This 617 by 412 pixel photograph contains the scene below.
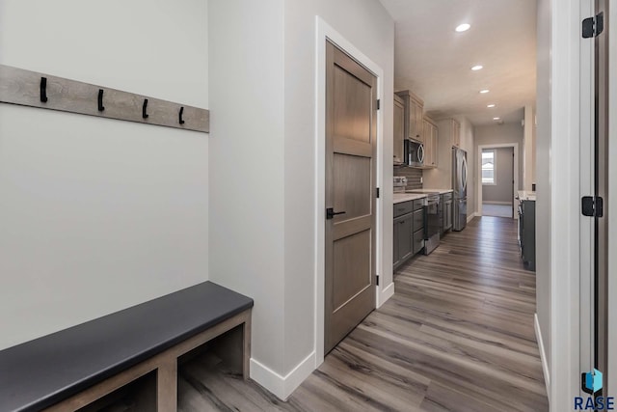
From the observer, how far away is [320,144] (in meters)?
1.63

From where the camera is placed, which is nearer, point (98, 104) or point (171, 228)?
point (98, 104)

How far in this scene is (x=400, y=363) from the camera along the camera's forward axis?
5.55ft

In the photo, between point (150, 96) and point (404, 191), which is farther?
point (404, 191)

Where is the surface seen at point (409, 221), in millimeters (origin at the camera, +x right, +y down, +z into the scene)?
(1268, 194, 3480)

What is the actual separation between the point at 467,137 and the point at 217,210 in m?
7.42

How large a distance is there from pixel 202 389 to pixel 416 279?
243 cm

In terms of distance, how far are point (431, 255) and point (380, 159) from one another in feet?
7.94

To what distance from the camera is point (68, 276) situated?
4.23 feet

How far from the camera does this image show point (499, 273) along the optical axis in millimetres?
3275

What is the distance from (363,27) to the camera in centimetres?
210

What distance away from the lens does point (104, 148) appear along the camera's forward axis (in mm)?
1383

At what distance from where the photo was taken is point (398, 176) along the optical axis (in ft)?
16.4

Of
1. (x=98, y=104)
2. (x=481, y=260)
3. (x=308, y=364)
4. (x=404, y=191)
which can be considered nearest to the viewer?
(x=98, y=104)

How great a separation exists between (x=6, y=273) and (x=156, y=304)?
2.04 feet

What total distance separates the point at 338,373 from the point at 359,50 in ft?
7.03

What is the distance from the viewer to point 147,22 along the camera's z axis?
5.00 feet

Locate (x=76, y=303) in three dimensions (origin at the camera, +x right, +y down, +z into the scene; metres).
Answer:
(-1.10, 0.46, 1.31)

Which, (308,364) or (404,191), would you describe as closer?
(308,364)

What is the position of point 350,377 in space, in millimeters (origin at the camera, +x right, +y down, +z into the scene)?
(239, 976, 1572)

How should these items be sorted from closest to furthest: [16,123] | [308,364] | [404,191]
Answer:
[16,123] < [308,364] < [404,191]

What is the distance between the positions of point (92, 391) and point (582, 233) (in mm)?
2052

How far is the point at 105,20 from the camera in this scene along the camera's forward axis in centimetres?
137
